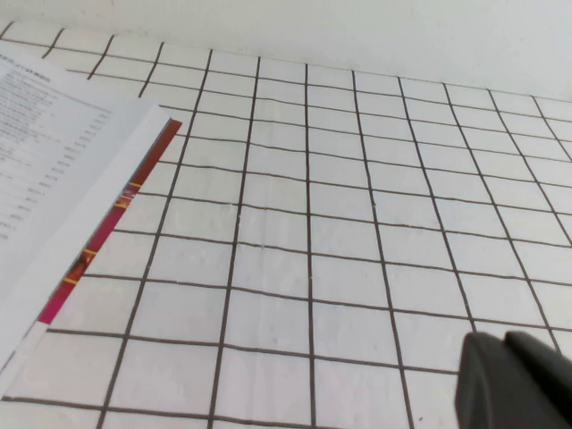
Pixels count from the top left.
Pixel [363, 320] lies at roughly 32.6 centimetres from the camera.
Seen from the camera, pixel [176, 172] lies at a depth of 40.6 centimetres.
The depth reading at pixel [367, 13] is 55.5 centimetres.
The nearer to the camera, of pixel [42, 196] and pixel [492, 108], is pixel [42, 196].
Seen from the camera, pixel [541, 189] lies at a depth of 48.1 centimetres.
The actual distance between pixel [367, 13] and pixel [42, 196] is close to 36.8 centimetres.
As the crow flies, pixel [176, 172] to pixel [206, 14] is 22.9 centimetres.
